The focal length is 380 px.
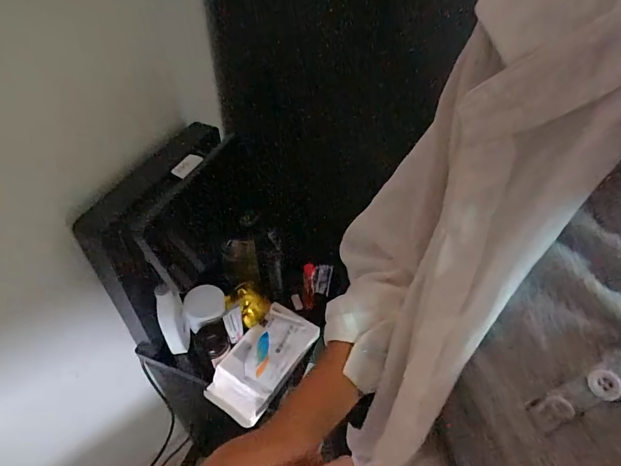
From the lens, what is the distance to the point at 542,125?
18.5cm

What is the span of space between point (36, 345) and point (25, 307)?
2.58 inches

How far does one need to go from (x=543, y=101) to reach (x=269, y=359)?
1.950 ft

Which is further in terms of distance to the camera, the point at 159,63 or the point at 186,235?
the point at 186,235

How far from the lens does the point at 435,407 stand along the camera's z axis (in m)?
0.256

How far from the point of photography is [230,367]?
682mm

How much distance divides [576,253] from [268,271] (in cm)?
65.4

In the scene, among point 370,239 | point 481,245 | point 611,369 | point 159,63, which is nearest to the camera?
point 611,369

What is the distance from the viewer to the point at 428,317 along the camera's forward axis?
0.871 ft

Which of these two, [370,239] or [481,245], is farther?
[370,239]

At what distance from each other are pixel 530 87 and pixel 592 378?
136mm

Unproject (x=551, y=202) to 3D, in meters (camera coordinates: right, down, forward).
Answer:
(0.117, -0.015, 0.186)

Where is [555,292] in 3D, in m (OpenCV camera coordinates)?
(0.121, 0.029, 0.188)

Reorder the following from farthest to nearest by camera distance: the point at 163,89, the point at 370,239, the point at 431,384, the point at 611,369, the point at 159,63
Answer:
the point at 163,89, the point at 159,63, the point at 370,239, the point at 431,384, the point at 611,369

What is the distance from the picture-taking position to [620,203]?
0.166 m

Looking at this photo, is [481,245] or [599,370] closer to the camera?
[599,370]

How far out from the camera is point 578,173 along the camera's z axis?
0.575ft

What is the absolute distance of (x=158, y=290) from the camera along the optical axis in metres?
0.630

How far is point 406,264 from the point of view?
14.03 inches

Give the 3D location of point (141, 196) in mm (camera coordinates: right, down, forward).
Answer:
(-271, -59, 612)

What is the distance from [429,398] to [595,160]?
175mm

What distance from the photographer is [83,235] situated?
0.530 metres

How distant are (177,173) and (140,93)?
0.163m
